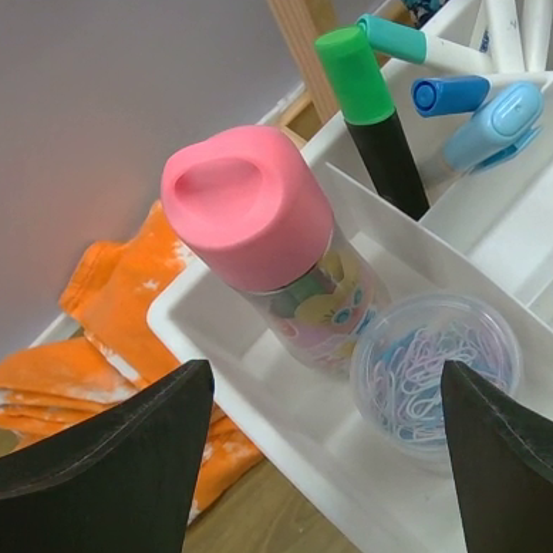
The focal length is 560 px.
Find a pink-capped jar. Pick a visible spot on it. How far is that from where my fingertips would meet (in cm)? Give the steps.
Where the fingertips would meet: at (325, 374), depth ≈ 14.9 cm
Pink-capped jar: at (246, 203), depth ≈ 14.7 cm
Ahead = object depth − fingertip depth = 14.7 − 14.9 = -0.2 cm
Right of the fingertips ≈ -2.1 cm
Down from the fingertips ≈ -4.5 cm
Distance = √(ahead² + right² + down²) = √((-0.2)² + (-2.1)² + (-4.5)²) = 5.0 cm
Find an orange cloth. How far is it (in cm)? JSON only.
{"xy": [47, 388], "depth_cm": 45.6}
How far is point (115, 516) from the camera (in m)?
0.088
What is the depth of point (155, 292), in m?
0.493
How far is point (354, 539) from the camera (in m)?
0.183
